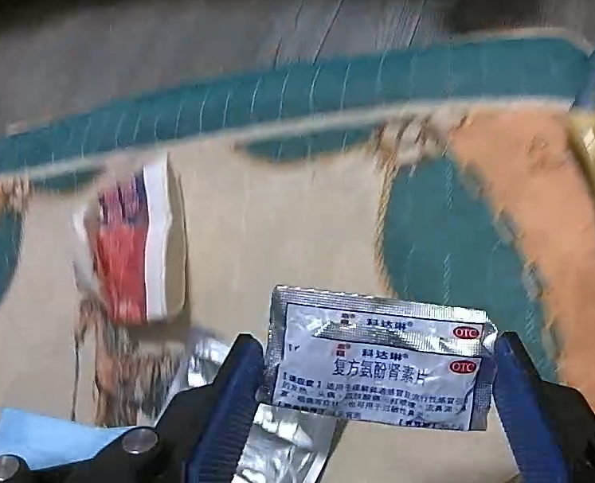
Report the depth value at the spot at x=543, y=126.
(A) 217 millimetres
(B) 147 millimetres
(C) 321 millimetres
A
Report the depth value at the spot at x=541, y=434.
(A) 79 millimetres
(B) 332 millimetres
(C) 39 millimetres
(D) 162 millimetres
A
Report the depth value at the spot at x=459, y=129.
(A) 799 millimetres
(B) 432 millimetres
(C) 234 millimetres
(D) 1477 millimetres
C
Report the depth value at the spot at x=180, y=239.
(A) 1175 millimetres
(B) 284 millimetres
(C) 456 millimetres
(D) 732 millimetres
B
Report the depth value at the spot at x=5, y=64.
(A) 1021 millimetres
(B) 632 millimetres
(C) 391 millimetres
A
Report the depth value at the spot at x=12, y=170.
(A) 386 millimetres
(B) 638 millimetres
A
